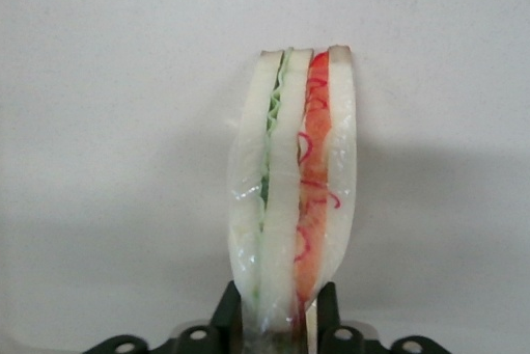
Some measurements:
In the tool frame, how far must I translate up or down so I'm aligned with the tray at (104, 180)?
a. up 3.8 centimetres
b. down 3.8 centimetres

a. up 3.8 centimetres

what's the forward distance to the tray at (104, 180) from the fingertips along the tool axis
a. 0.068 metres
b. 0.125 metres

a. 0.068 metres

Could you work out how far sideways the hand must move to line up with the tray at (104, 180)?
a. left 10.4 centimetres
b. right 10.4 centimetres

a. left 10.4 centimetres

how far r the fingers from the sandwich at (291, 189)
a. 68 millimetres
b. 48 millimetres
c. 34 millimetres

b. 48 millimetres

